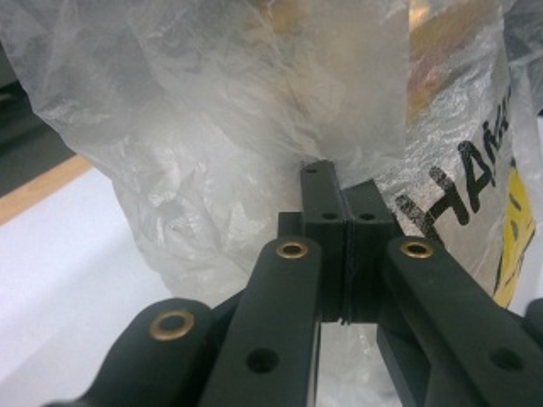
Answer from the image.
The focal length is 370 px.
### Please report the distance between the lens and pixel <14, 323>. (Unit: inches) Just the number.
10.7

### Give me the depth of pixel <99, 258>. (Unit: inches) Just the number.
12.1

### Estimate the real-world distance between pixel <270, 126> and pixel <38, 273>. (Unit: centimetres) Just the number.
25.5

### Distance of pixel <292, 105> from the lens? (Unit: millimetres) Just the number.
136

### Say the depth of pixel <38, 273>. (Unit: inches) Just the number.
11.9

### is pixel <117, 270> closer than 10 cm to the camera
nope

